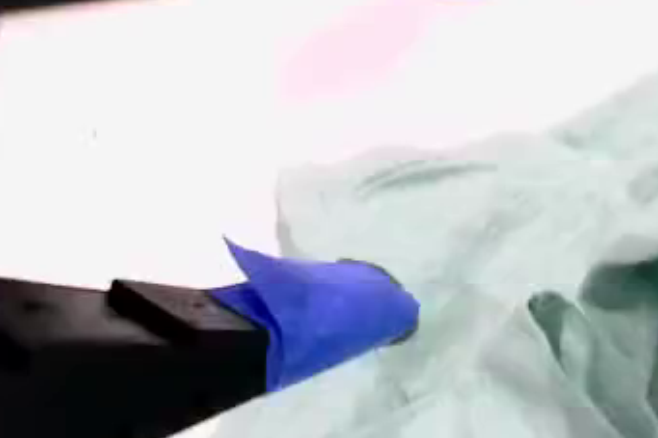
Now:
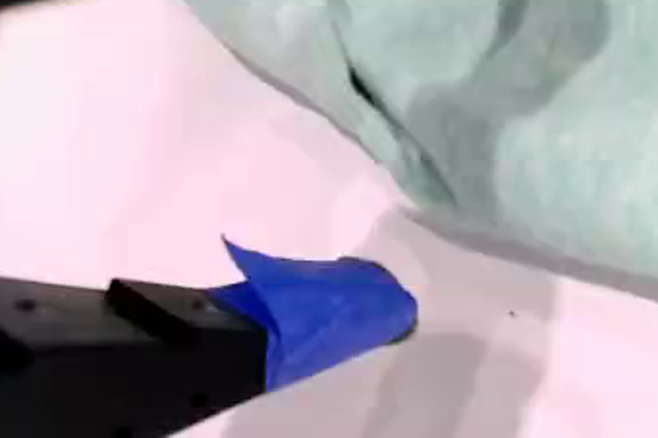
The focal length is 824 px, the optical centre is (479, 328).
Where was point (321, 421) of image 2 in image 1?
out of view
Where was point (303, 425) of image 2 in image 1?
out of view
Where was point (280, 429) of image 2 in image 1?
out of view
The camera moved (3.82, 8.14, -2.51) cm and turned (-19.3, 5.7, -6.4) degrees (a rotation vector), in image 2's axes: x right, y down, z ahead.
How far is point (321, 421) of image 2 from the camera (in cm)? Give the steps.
In image 1: out of view, so can't triangulate
Depth ≈ 15.4 cm
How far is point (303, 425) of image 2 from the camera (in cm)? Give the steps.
In image 1: out of view, so can't triangulate
Depth ≈ 15.5 cm
